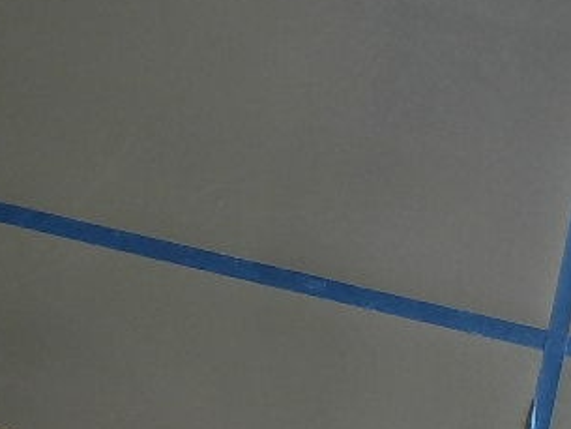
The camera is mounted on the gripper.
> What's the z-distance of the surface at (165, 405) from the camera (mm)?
415 millimeters, roughly.
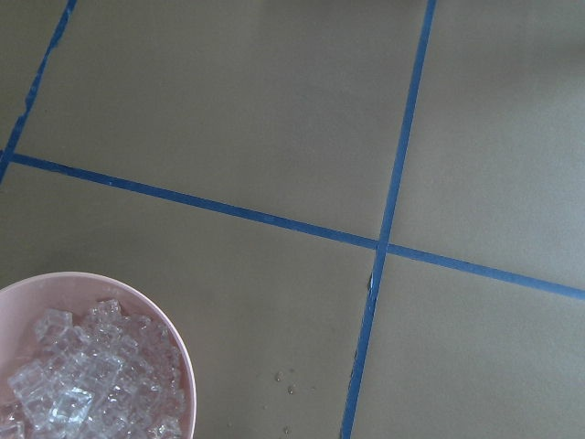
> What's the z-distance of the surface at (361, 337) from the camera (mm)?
417 millimeters, roughly.
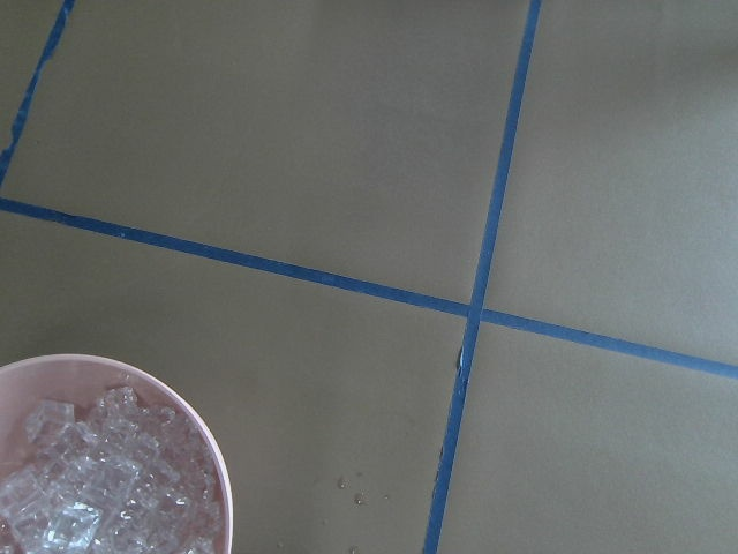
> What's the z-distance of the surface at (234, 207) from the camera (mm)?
436 millimeters, roughly.
